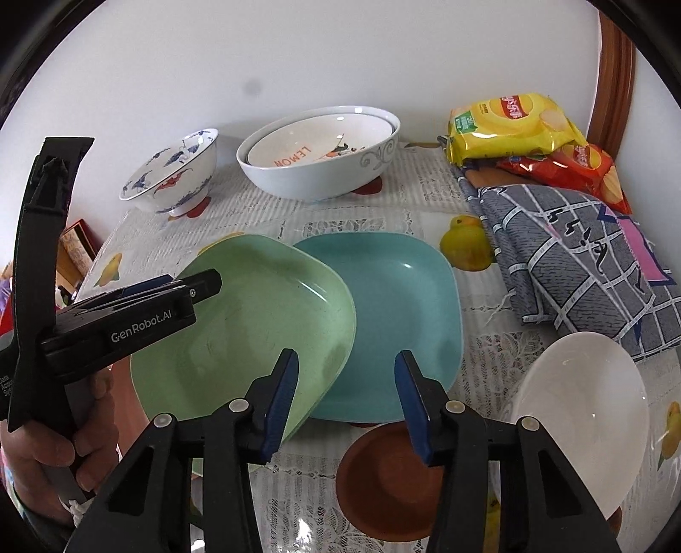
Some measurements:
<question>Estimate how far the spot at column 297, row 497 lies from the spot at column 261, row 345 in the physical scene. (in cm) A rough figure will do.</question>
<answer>about 11 centimetres</answer>
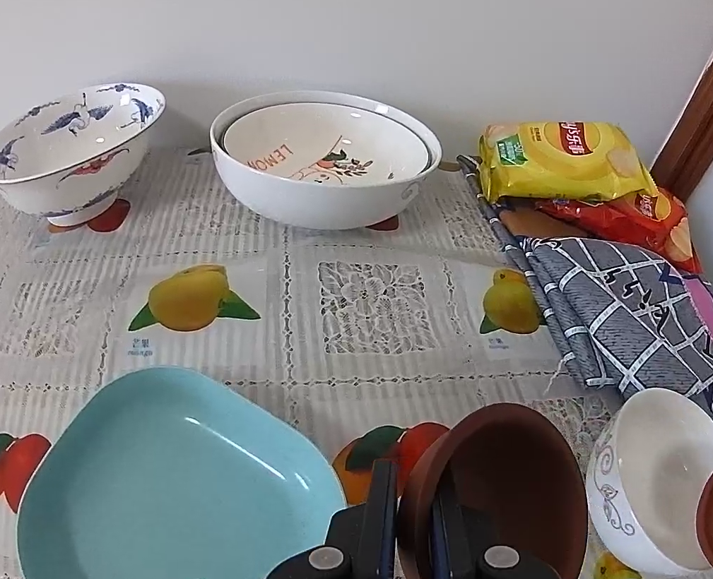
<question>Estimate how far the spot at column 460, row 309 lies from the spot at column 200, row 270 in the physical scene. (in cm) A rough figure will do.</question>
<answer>about 19 centimetres</answer>
